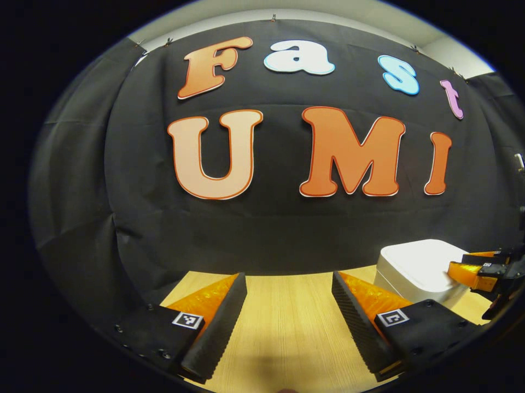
point (226, 188) distance from viewpoint	52.7 centimeters
point (271, 324) distance from viewpoint	33.9 centimeters
point (295, 90) distance from viewpoint	44.7 centimeters
point (288, 327) distance from viewpoint	32.1 centimeters
